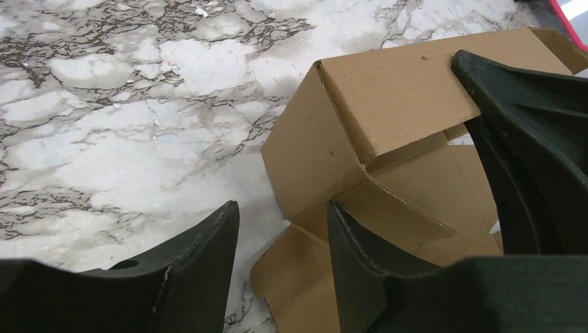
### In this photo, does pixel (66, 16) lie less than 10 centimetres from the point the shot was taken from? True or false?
false

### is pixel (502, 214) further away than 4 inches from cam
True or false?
true

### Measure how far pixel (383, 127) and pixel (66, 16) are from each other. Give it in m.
Best guess: 0.191 metres.

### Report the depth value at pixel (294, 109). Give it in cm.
Around 15.3 centimetres.

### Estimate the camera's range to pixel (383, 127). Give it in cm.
Pixel (383, 127) sits about 12.5 centimetres away.

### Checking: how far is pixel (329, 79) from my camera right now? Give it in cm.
That's 12.9 centimetres.

